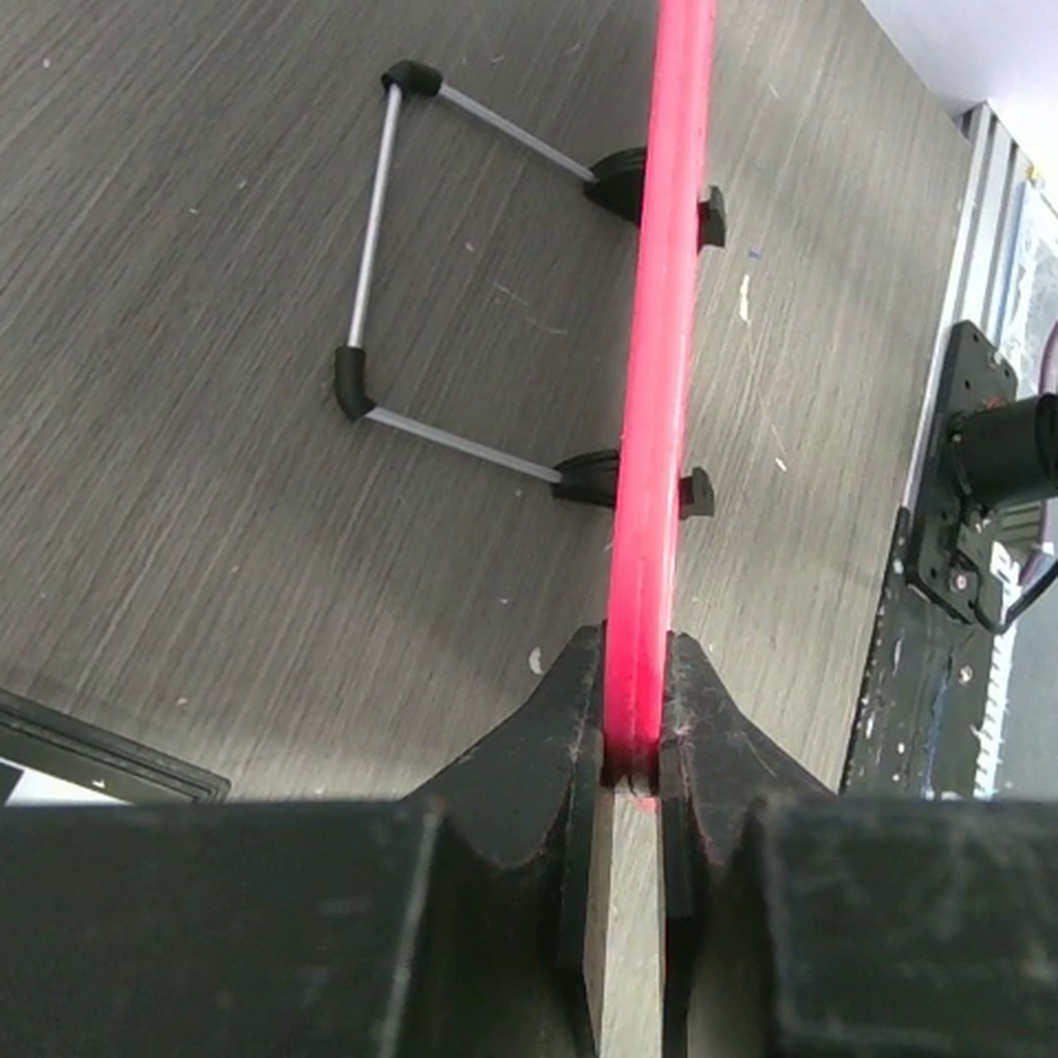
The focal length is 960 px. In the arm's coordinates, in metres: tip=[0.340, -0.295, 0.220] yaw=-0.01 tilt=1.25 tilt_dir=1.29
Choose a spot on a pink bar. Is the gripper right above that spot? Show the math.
Pink bar: pixel (635, 552)
Going straight down, the gripper lands at: (242, 728)
Offset right in the picture ≈ -0.030 m (as if seen from straight overhead; perspective puts the point's pixel right of the landing spot)
Offset up in the picture ≈ 0.003 m
Picture right, in the arm's axes = (cos(yaw), sin(yaw)) = (cos(-0.01), sin(-0.01)) = (1.000, -0.010)
Picture up, in the arm's axes = (-sin(yaw), cos(yaw)) = (0.010, 1.000)
Move = offset right * picture right + offset up * picture up = -0.030 * (1.000, -0.010) + 0.003 * (0.010, 1.000) = (-0.030, 0.003) m
Target = tip + move = (0.340, -0.295) + (-0.030, 0.003) = (0.310, -0.292) m
Length of the move = sqrt((-0.030)^2 + 0.003^2) = 0.030 m
Lined up (within 0.02 m)? 0.030 >= 0.02, so no
